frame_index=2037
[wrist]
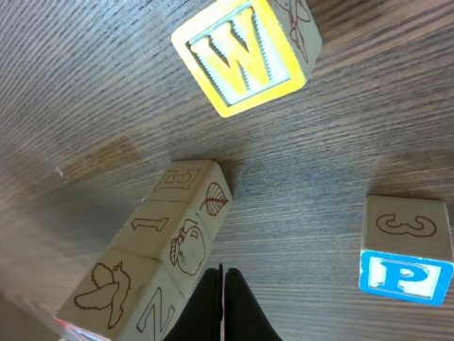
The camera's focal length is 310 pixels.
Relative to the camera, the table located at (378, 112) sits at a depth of 11.1 cm.
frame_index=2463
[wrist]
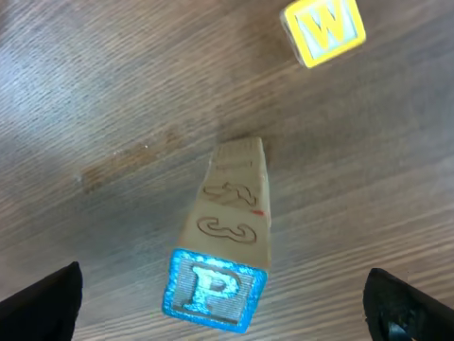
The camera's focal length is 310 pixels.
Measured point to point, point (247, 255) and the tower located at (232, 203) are 3.3 cm apart.
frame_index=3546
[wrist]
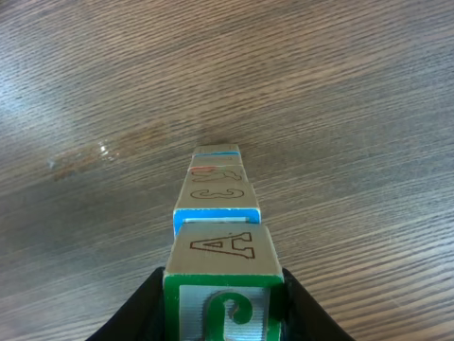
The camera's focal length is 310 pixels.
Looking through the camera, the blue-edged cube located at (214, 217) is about 10.5 cm away.
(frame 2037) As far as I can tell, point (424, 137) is 11.0 cm from the camera.
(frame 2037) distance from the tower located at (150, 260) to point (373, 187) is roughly 9.7 cm
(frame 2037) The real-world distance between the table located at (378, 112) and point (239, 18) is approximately 6.4 cm.
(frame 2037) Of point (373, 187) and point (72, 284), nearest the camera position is point (373, 187).
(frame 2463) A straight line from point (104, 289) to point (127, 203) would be 9.6 cm long.
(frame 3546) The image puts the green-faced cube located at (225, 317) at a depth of 7.8 cm.
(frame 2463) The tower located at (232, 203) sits 12.4 cm from the camera.
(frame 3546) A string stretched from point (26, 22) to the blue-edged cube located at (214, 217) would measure 19.3 cm.
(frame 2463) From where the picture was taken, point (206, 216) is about 11.5 cm away.
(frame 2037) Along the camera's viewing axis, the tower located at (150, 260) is 11.6 cm out.
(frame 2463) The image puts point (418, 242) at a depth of 22.0 cm.
